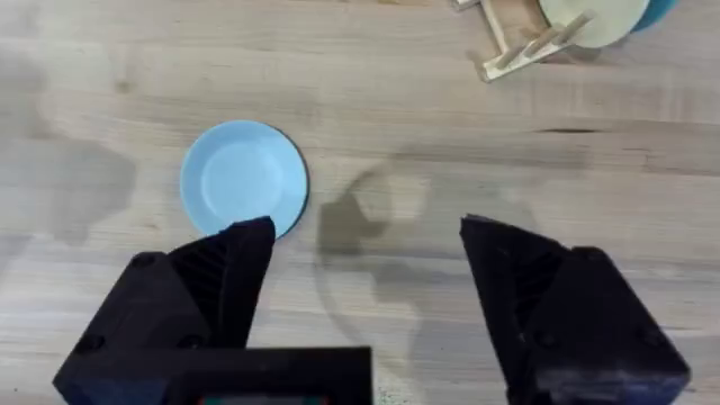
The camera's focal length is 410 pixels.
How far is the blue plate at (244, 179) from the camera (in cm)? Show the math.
True size: about 11.6 cm
Edge pixels: (180, 175), (308, 181)
Size in pixels = sqrt((308 - 180)^2 + (181 - 175)^2) = 128 px
Depth = focal length * true size / size in pixels = 410 * 11.6 / 128 = 37.2 cm
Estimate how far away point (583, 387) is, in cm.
9.8
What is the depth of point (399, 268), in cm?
37.6
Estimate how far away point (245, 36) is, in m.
0.371
